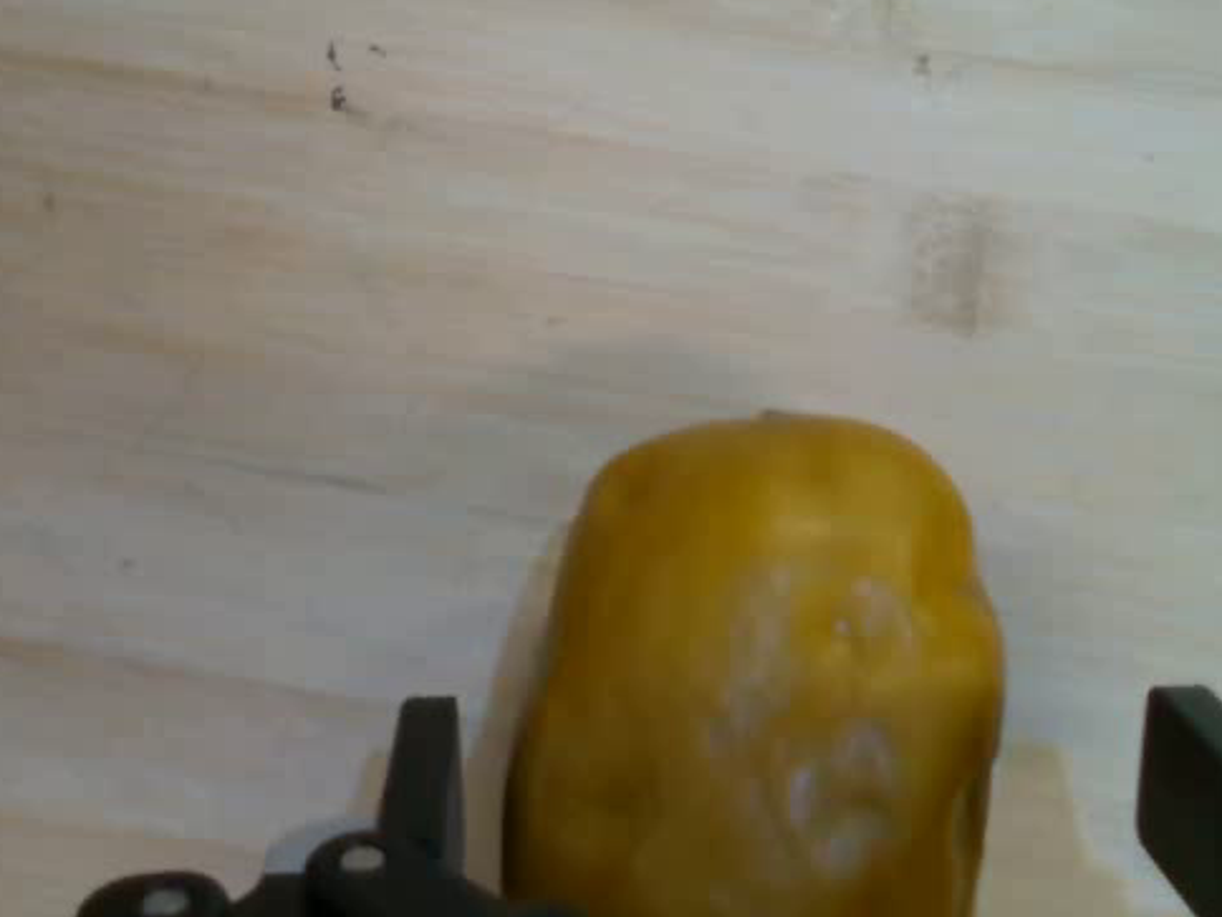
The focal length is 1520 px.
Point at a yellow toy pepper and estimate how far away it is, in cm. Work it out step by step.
Position in the image: (751, 779)
Endpoints: (545, 673), (995, 735)
Apparent size = sqrt((995 - 545)**2 + (735 - 673)**2) = 454 px
Physical size ~ 5.2 cm
Depth = focal length * physical size / apparent size = 1520 * 5.2 / 454 = 17.4 cm
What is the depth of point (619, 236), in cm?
23.8
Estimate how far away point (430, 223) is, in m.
0.24
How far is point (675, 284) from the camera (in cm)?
23.6
